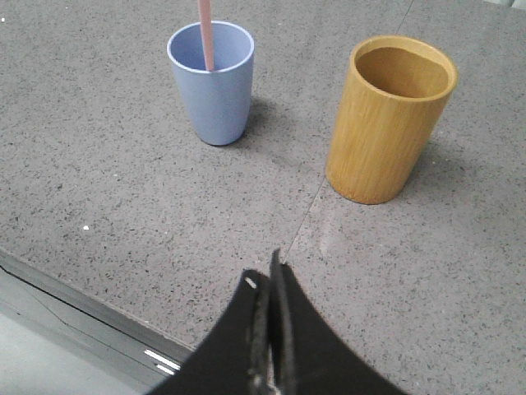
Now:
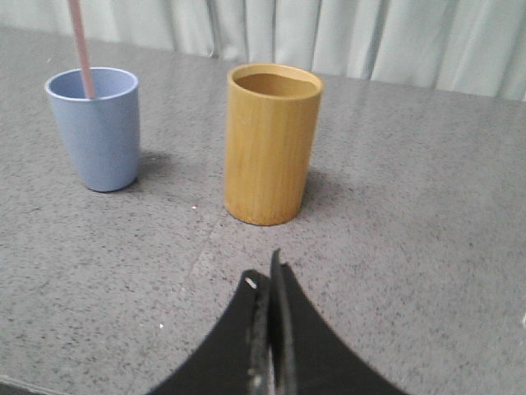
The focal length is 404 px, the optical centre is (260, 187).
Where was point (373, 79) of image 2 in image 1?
[516, 6]
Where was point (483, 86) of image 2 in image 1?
out of view
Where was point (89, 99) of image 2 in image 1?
[209, 71]
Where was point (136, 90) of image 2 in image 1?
[252, 54]
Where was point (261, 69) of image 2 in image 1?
[388, 42]
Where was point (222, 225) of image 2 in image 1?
[322, 197]
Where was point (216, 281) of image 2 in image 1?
[313, 260]
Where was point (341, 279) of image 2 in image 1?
[433, 276]
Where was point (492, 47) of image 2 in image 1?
out of view
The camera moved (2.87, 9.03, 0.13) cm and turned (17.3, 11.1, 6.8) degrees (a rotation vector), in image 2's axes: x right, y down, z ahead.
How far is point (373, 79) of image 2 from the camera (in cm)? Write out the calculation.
Same point in image 1: (516, 6)
Lens distortion: small
With the camera's turn undone = (516, 6) rotated by (-17.3, -11.1, -6.8) degrees = (389, 128)
Shift in y = 128 − 79 = 49 px
Pixels from centre = 128 − 187 = -59 px
Depth = (focal length × move down − pixels from centre × move ahead) ÷ shift = (404 × 9.03 − (-59) × 0.13) ÷ 49 = (3648.12 − (-7.67)) ÷ 49 = 3655.79 ÷ 49 = 74.6 cm
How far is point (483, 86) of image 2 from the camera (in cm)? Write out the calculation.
Same point in image 1: out of view, so can't triangulate
Depth by eye ≈ 69.8 cm
